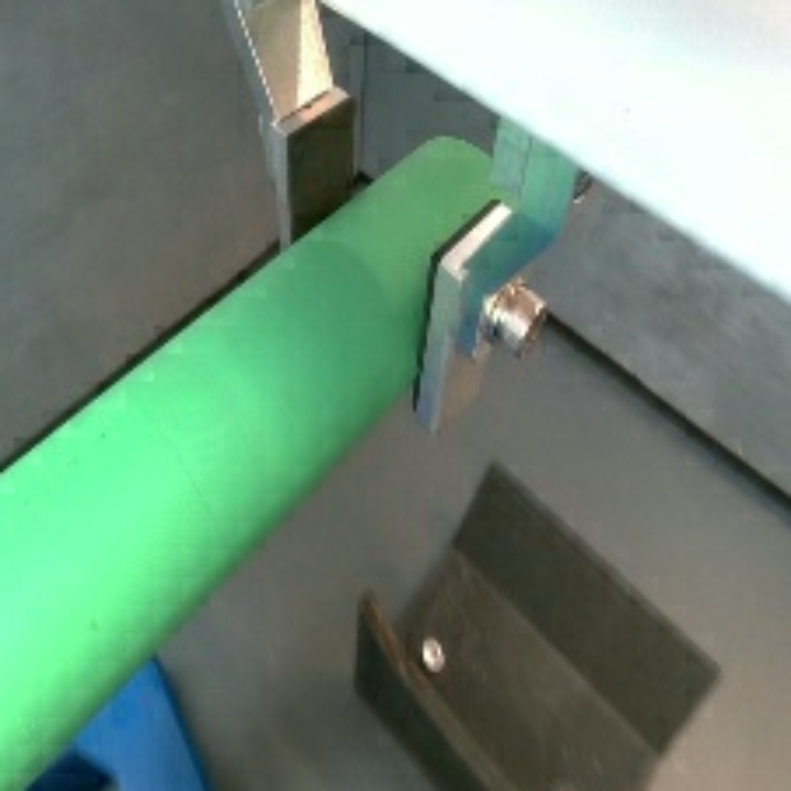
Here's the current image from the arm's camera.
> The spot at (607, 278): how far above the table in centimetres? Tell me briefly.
It's 3.2 cm up.
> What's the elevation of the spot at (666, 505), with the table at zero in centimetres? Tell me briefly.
It's 0.0 cm up.
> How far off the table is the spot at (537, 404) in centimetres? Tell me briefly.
It's 0.0 cm up.
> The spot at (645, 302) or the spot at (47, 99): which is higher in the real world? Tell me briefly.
The spot at (47, 99) is higher.
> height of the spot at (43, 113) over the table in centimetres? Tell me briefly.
It's 9.5 cm up.
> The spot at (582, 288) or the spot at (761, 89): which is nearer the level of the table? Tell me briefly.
The spot at (582, 288) is lower.
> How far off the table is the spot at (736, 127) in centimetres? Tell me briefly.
It's 23.7 cm up.
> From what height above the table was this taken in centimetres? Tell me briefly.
It's 26.8 cm up.
